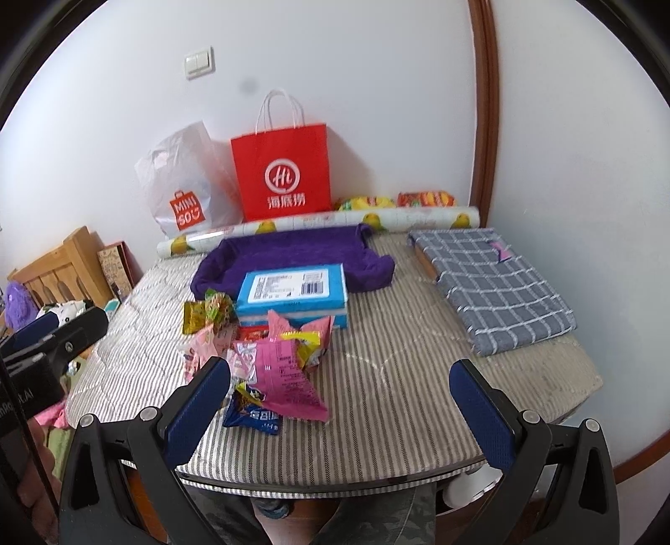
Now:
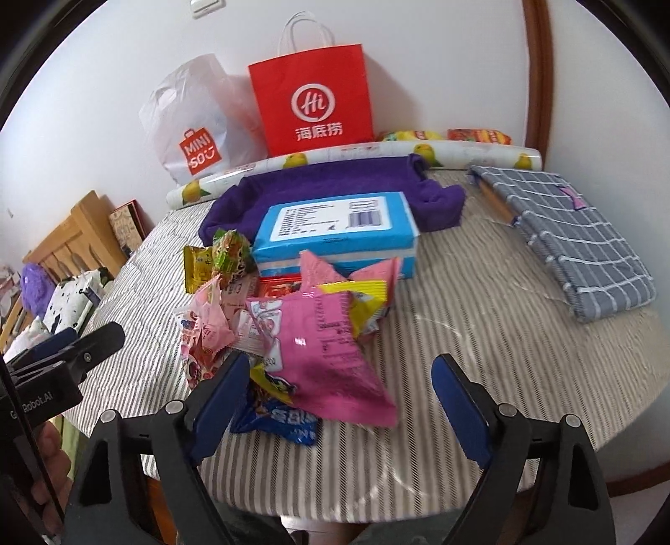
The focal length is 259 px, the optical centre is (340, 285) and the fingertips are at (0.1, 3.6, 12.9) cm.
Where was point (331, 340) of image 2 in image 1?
[285, 366]
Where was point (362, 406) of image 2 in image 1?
[306, 409]
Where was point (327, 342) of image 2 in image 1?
[283, 368]
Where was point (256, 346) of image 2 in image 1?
[239, 372]
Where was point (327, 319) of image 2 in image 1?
[283, 354]
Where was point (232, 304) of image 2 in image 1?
[220, 345]
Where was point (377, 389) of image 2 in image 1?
[314, 397]
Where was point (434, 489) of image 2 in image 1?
[354, 463]
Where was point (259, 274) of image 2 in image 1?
[239, 324]
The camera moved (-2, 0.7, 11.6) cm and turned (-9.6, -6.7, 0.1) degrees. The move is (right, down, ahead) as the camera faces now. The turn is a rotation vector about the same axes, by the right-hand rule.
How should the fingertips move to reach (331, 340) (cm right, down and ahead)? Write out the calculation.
Match in image 1: (285, 366)
Lens distortion: too large to triangulate
Depth by eye ≈ 14.7 cm
Right of the camera = (x − centre x) × depth / focal length = (331 − 340) × 14.7 / 259 = -0.5 cm
Down from the camera = (y − centre y) × depth / focal length = (340 − 285) × 14.7 / 259 = 3.1 cm
From the fingertips = (right, down, depth) − fingertips = (-0.5, 3.1, 14.7) − (0.1, 3.6, 12.9) = (-0.6, -0.5, 1.8) cm
If I closed now, would that point be between the fingertips? no
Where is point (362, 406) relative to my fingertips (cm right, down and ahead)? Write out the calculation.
Match in image 1: (306, 409)
Lens distortion: too large to triangulate
Depth by eye ≈ 15.2 cm
Right of the camera ≈ 1.4 cm
Down from the camera ≈ 7.7 cm
From the fingertips = (right, down, depth) − fingertips = (1.4, 7.7, 15.2) − (0.1, 3.6, 12.9) = (1.3, 4.1, 2.3) cm
If I closed now, would that point be between the fingertips? no
